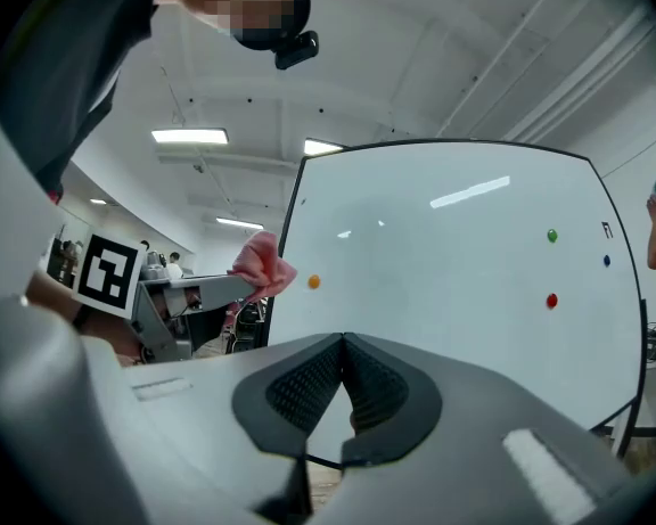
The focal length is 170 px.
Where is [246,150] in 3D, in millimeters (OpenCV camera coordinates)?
(-1487, -1962, 2606)

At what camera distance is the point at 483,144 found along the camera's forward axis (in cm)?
34.9

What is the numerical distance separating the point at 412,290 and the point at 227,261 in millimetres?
5710

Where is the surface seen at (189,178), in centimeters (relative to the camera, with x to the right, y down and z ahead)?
(-332.3, -193.3, 326.2)

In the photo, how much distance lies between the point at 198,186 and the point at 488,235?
517.3cm

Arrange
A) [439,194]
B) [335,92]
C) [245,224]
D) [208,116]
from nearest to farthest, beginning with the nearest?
[439,194]
[335,92]
[208,116]
[245,224]

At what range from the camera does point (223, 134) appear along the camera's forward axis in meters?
1.536

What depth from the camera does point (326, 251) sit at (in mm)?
427

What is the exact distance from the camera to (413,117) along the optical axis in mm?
1724

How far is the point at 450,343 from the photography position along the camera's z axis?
0.272 m

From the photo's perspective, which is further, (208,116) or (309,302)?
(208,116)

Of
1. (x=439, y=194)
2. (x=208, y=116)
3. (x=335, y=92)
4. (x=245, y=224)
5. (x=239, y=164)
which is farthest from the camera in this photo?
(x=245, y=224)

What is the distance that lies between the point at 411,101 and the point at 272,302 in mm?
2686

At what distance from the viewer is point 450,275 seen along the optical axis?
12.09 inches

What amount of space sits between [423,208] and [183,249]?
605.3 centimetres

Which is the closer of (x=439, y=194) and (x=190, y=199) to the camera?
(x=439, y=194)

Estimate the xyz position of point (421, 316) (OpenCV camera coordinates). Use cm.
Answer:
(18.4, 10.8, 30.7)

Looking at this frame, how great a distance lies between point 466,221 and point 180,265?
6.576 metres

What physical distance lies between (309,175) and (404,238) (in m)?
0.378

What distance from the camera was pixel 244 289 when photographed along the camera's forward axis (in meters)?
0.189

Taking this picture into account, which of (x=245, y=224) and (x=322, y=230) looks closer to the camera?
(x=322, y=230)

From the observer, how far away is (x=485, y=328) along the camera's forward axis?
252 millimetres

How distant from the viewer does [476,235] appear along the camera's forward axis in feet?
1.000
